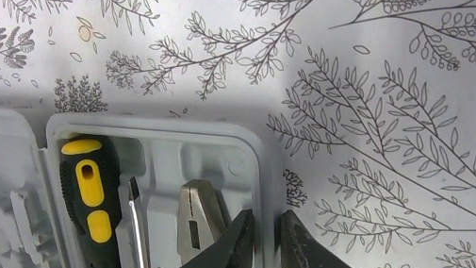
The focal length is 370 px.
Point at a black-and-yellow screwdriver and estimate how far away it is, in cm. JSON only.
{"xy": [89, 157], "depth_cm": 16.9}
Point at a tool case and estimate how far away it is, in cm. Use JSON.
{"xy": [19, 230], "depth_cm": 22.0}
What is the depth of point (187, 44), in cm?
15.5
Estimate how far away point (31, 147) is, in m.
0.21
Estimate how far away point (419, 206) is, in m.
0.14
